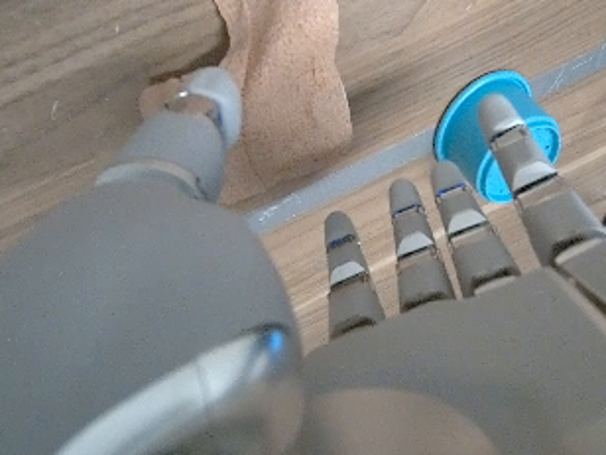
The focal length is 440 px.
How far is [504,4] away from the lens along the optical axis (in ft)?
0.746

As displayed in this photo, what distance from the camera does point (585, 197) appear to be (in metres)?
0.398

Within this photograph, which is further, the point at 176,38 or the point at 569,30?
the point at 569,30

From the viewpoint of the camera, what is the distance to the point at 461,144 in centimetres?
26.1

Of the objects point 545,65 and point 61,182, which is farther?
point 545,65

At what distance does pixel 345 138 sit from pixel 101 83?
0.104 m

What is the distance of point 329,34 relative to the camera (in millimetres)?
160

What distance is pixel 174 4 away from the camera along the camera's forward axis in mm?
183

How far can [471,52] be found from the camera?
242 mm

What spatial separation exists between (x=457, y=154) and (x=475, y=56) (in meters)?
0.056

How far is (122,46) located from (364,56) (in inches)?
4.41

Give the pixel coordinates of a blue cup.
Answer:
(469, 129)

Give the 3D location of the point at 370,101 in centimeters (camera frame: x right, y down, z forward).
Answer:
(4.0, -6.6, 24.4)

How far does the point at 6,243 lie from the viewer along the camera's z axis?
0.235 m

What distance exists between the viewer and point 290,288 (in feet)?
1.091

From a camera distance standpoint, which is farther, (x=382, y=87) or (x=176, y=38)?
(x=382, y=87)

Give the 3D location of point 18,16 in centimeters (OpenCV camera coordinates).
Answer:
(-10.1, -7.1, 17.3)
